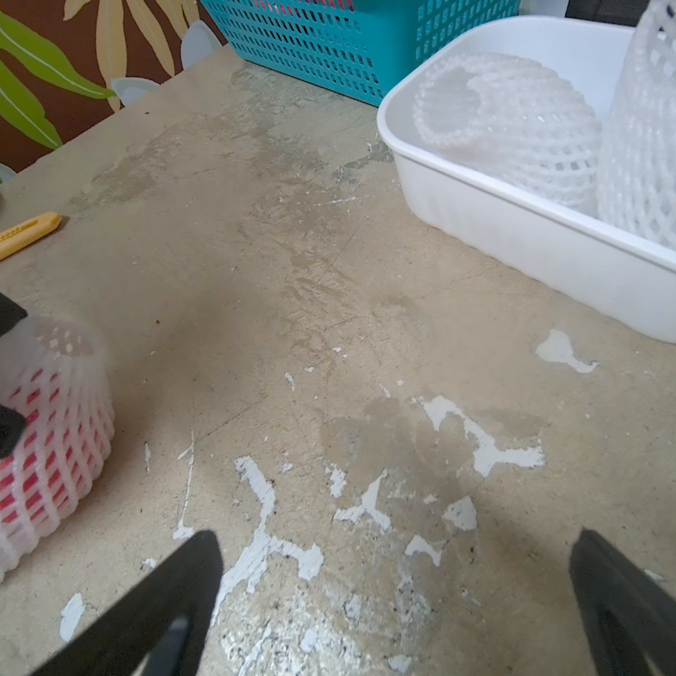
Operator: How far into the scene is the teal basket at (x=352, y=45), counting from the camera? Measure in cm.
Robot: 31.6 cm.
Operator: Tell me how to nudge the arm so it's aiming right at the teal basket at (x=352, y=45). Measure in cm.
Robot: 3.7 cm to the left / 14.9 cm up.
